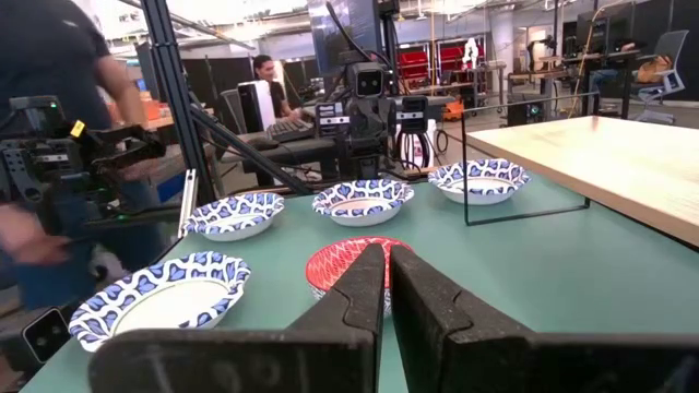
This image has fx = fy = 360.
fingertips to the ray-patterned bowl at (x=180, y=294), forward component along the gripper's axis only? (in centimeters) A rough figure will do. roughly 29 centimeters
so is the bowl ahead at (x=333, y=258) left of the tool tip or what yes
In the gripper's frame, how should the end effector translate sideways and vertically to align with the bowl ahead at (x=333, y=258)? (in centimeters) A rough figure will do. left: 4 centimeters, down: 18 centimeters
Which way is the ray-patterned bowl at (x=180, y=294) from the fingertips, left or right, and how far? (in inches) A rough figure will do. left: 9 inches
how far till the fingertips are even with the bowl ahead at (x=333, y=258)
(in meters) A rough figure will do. roughly 0.32 meters
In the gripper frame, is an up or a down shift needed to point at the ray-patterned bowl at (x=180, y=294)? down
